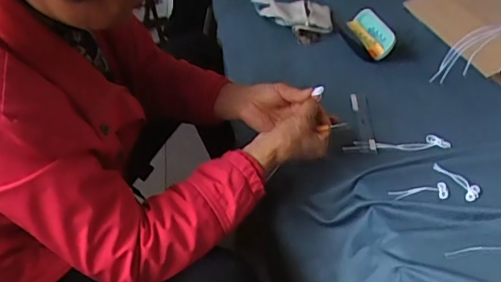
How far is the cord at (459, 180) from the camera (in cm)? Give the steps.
Edge pixels: (435, 162), (474, 200)
Physical size ≈ 8.0 cm
Size in pixels = √((474 - 435)² + (200 - 162)²) = 54 px
Focal length ≈ 490 px
Depth = focal length × physical size / size in pixels = 490 × 8.0 / 54 = 72.6 cm
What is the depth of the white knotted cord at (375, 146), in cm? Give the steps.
Edge pixels: (342, 149), (448, 141)
Physical size ≈ 16.5 cm
Size in pixels = √((448 - 342)² + (149 - 141)²) = 106 px
Depth = focal length × physical size / size in pixels = 490 × 16.5 / 106 = 76.3 cm
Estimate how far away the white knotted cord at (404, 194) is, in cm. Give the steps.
Edge pixels: (388, 192), (449, 191)
Physical size ≈ 8.8 cm
Size in pixels = √((449 - 388)² + (192 - 191)²) = 61 px
Depth = focal length × physical size / size in pixels = 490 × 8.8 / 61 = 70.7 cm
